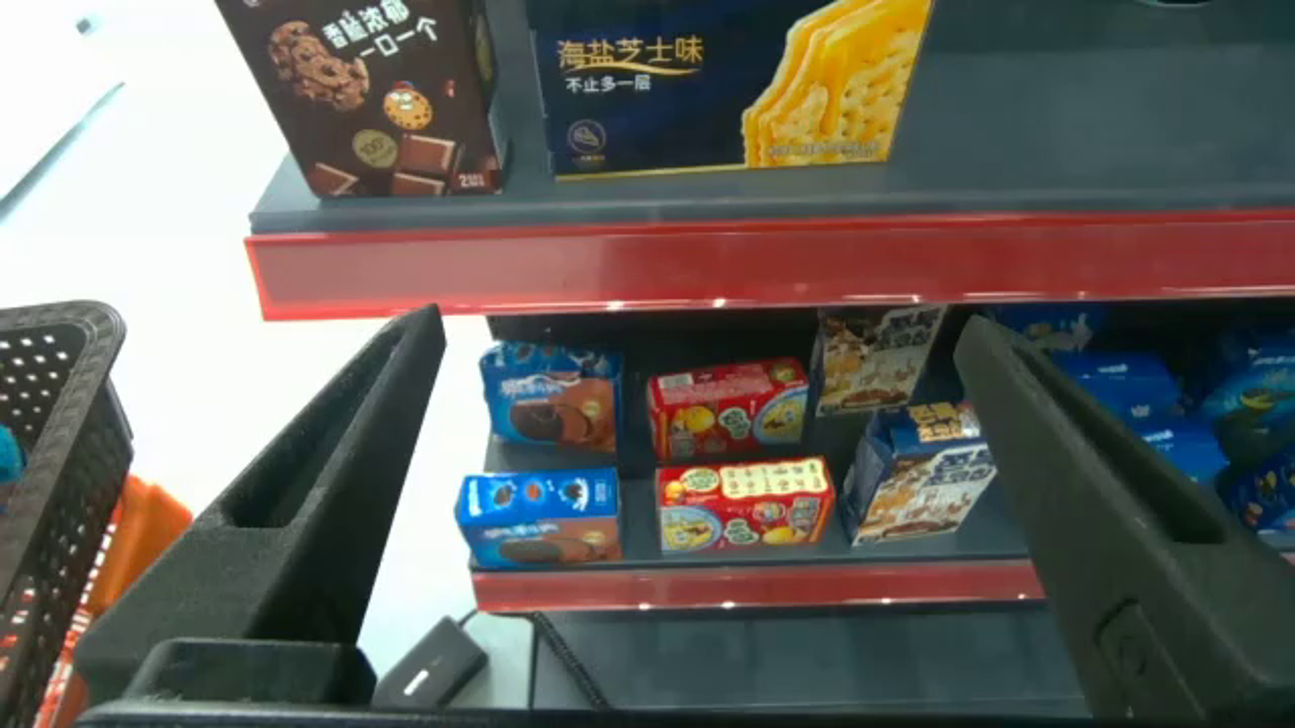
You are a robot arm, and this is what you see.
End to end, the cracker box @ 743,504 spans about 14.2 centimetres.
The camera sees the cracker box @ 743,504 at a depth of 54.6 centimetres.
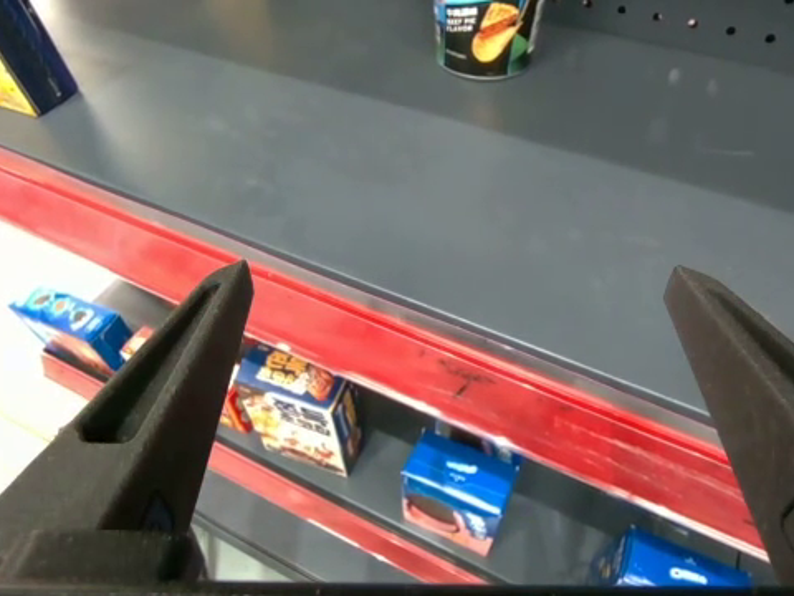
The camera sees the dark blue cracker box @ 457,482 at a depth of 45.9 centimetres.
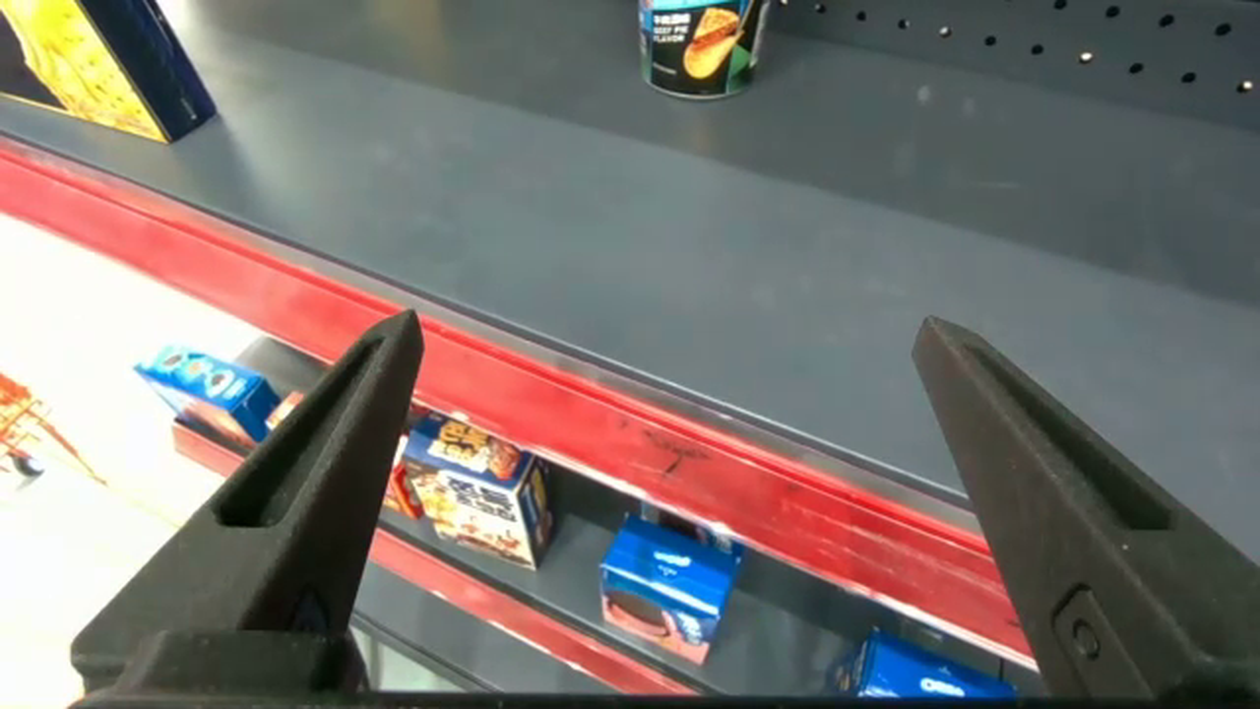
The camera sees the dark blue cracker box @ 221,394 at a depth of 61.9 centimetres.
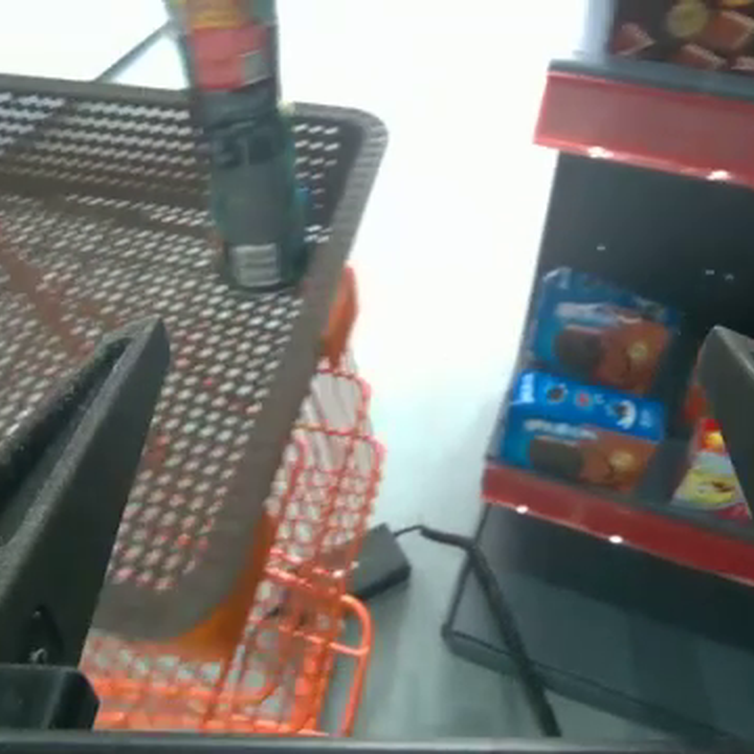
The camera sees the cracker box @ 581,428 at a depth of 59.6 centimetres.
